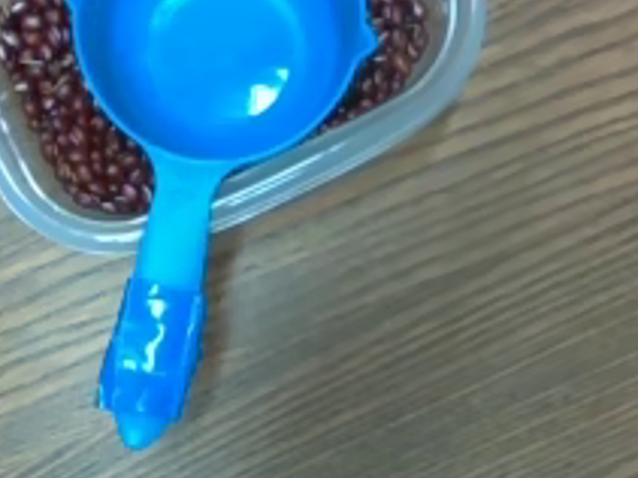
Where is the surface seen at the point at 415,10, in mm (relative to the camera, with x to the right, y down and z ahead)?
(29, -71, 324)

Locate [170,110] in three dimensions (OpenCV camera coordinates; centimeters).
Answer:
(-4.8, -4.1, 31.9)

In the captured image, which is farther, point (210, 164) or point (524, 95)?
point (524, 95)

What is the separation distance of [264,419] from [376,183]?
98 mm

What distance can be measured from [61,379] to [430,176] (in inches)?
6.21

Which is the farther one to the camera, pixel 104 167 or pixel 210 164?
pixel 104 167

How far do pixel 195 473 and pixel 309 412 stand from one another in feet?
0.163

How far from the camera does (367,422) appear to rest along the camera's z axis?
372mm

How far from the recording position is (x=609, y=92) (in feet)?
1.251

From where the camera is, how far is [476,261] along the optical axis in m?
0.376

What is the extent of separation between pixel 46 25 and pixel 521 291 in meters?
0.195

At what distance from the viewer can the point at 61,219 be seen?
297 mm

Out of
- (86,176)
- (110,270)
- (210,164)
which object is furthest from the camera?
(110,270)

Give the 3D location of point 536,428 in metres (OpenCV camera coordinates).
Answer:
(0.081, 0.072, 0.377)

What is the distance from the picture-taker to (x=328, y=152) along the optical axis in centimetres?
30.5

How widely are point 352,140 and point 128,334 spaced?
90mm

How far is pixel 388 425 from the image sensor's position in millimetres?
373

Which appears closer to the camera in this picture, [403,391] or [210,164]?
[210,164]

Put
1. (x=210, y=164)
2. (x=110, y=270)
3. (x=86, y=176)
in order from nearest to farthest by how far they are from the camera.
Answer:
(x=210, y=164) < (x=86, y=176) < (x=110, y=270)

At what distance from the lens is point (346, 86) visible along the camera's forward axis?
296mm

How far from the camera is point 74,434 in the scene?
1.191 feet

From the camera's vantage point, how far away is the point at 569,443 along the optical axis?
1.240 feet

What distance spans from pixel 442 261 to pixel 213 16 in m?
0.123
